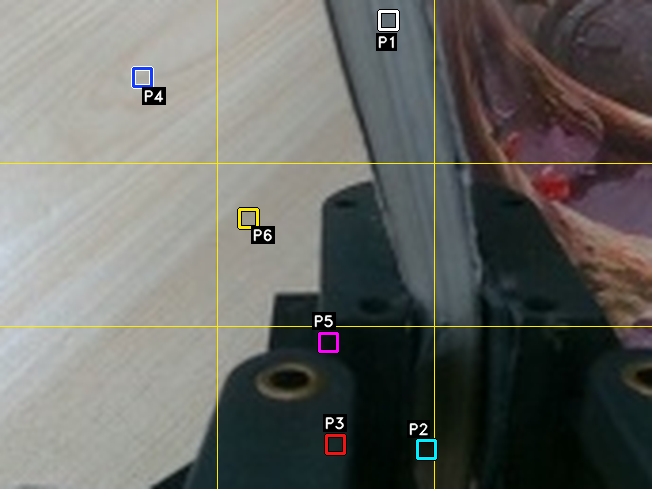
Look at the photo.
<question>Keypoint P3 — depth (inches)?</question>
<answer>Approximately 2.5 inches.</answer>
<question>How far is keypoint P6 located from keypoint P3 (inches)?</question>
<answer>Approximately 5.6 inches.</answer>
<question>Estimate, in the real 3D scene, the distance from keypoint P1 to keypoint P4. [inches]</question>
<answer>Approximately 7.5 inches.</answer>
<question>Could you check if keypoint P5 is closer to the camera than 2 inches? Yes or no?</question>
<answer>No.</answer>
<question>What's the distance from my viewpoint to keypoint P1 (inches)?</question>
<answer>Approximately 2.8 inches.</answer>
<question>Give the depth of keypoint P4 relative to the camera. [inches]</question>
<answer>Approximately 9.8 inches.</answer>
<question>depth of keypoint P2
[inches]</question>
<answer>Approximately 3.4 inches.</answer>
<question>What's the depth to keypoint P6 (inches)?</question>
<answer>Approximately 8.0 inches.</answer>
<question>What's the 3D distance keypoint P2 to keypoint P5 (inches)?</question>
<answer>Approximately 0.7 inches.</answer>
